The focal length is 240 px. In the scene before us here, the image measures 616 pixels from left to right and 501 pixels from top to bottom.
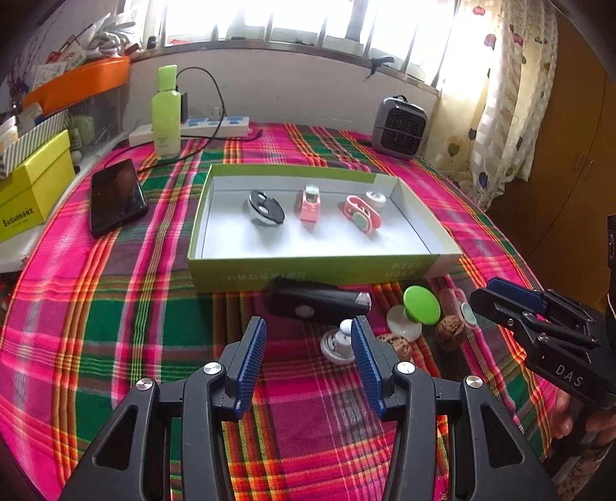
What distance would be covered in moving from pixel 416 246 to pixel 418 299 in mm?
109

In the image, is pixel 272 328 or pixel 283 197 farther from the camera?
pixel 283 197

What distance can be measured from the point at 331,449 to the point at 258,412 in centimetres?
4.9

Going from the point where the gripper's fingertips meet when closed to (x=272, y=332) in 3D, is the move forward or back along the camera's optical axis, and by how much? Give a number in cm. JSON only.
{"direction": "forward", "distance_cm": 2.6}

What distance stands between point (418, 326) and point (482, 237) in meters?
0.249

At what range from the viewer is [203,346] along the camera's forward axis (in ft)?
0.455

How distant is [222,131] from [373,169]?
29.0 centimetres

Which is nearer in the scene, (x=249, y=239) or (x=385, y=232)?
(x=249, y=239)

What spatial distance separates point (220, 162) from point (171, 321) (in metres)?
0.252

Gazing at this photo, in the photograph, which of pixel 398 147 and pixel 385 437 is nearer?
pixel 385 437

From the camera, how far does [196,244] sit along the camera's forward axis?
16.1cm

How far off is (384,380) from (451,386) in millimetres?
28

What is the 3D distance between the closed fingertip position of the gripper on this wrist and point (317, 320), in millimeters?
33

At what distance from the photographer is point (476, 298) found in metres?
0.137

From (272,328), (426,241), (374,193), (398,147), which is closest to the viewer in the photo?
(272,328)

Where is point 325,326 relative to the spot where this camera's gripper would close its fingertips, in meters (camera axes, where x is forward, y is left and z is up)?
(0.036, -0.013, -0.012)

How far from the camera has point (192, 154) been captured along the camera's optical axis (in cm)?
32.0

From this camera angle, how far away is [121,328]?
12.9 centimetres

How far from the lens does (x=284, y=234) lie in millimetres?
223

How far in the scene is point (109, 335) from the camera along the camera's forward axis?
0.122m

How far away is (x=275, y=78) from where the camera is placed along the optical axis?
0.480m

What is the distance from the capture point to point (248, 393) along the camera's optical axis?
7.7 cm

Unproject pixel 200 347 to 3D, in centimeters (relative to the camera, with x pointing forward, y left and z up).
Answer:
(13.8, 7.0, -5.6)

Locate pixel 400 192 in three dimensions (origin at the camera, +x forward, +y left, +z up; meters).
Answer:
(0.290, -0.124, 0.093)

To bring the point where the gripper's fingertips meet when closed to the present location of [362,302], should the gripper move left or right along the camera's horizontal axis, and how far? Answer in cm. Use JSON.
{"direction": "right", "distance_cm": 3.6}

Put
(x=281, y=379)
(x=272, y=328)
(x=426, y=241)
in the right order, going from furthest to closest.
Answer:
1. (x=426, y=241)
2. (x=272, y=328)
3. (x=281, y=379)

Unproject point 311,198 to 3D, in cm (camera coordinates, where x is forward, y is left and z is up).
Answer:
(24.3, -0.4, 6.7)
